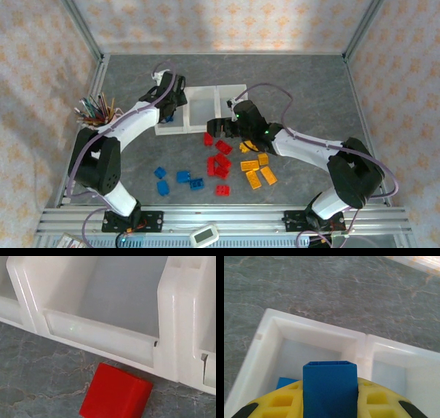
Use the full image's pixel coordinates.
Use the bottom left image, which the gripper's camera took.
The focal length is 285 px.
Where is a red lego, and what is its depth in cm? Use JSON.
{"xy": [116, 401], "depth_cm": 18.5}
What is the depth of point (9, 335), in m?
0.295
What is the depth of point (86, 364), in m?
0.241
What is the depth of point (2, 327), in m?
0.304
